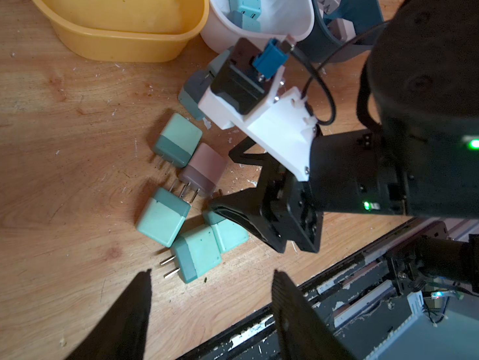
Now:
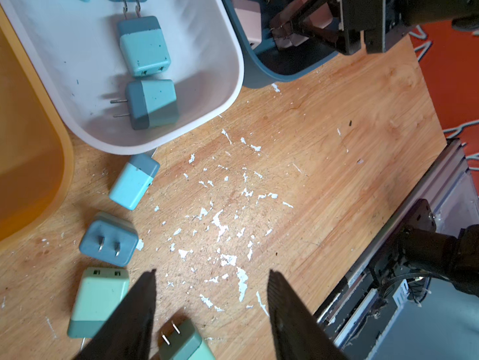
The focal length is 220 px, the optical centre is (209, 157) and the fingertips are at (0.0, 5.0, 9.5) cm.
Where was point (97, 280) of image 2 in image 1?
[184, 118]
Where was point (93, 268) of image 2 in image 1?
[180, 114]
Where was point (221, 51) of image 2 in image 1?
[297, 14]
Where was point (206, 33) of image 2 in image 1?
[288, 5]
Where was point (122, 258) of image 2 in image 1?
[200, 113]
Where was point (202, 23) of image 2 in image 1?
[285, 1]
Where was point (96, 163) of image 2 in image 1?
[195, 56]
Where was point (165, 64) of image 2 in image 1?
[257, 12]
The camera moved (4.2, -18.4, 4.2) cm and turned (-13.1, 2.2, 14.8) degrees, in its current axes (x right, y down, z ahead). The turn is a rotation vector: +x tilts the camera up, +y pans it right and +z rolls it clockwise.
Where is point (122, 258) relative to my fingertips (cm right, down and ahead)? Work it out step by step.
Match in image 1: (200, 113)
Lens distortion: small
Corrected for the turn = (200, 113) rotated by (13.1, -2.2, -14.8) degrees = (172, 63)
Disparity in y = 63 - 258 = -195 px
Pixels from centre = 63 - 157 = -94 px
Depth = (focal length * move down - pixels from centre * move ahead) / disparity = (220 * (-18.4) - (-94) * 4.2) / (-195) = (-4048 - (-394.8)) / (-195) = -3653.2 / (-195) = 18.7 cm
Right of the camera ≈ -7.4 cm
Down from the camera ≈ 8.1 cm
Offset = (right, down, depth) - fingertips = (-7.4, 8.1, 18.7) - (0.0, 5.0, 9.5) = (-7.4, 3.1, 9.2) cm
Between the fingers? no
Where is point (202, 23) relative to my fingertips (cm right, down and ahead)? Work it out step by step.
Match in image 1: (285, 1)
Lens distortion: small
Corrected for the turn = (285, 1) rotated by (13.1, -2.2, -14.8) degrees = (233, -107)
Disparity in y = -107 - 23 = -130 px
Pixels from centre = -107 - 157 = -264 px
Depth = (focal length * move down - pixels from centre * move ahead) / disparity = (220 * (-18.4) - (-264) * 4.2) / (-130) = (-4048 - (-1108.8)) / (-130) = -2939.2 / (-130) = 22.6 cm
Right of the camera ≈ -0.7 cm
Down from the camera ≈ -12.9 cm
Offset = (right, down, depth) - fingertips = (-0.7, -12.9, 22.6) - (0.0, 5.0, 9.5) = (-0.7, -17.9, 13.1) cm
Between the fingers? no
